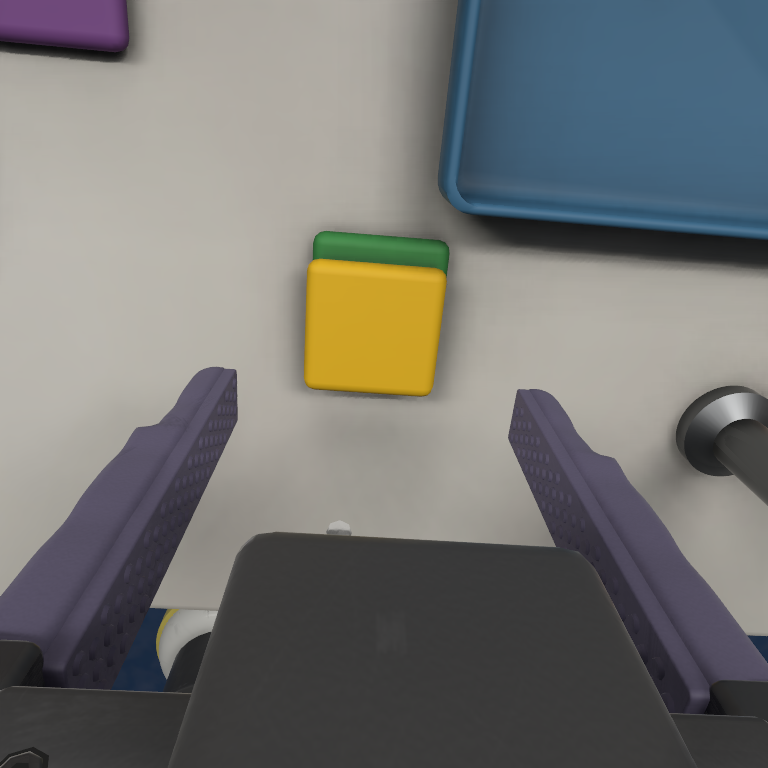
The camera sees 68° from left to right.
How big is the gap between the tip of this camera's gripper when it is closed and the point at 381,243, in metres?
0.083

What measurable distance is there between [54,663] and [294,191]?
0.189 m

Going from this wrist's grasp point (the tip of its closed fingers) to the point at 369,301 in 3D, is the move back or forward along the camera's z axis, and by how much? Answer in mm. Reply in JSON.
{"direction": "forward", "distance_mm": 54}

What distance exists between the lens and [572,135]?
215mm

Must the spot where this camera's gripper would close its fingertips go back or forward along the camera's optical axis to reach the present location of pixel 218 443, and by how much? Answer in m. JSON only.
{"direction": "back", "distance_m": 0.025}

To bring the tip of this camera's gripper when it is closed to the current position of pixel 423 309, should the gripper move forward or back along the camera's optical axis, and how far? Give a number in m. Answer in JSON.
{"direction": "forward", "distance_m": 0.056}

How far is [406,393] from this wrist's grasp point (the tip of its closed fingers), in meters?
0.072

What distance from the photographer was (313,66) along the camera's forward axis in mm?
208

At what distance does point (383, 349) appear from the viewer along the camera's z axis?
0.757 feet

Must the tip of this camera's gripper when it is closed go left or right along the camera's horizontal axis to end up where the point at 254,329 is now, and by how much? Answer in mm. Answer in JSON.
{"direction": "left", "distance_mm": 54}

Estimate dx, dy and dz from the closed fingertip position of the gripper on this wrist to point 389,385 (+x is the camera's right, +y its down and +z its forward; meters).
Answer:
(0.005, -0.005, 0.069)

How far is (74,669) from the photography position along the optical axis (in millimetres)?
74

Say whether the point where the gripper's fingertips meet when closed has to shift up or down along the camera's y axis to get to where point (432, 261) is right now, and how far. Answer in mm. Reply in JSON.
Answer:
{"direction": "up", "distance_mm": 55}

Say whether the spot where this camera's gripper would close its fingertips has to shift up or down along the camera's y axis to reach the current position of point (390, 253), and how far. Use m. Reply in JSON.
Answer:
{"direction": "up", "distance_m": 0.058}

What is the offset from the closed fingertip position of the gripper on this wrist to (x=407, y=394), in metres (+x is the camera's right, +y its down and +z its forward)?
(0.012, -0.002, 0.072)

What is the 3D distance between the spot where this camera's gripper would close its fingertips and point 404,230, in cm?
9.4

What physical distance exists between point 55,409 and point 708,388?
299mm

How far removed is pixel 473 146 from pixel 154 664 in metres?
1.482

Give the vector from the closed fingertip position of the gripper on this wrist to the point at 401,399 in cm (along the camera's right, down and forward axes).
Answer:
(1.0, 0.1, 9.3)

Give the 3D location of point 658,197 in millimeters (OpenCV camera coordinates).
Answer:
(108, -73, 225)
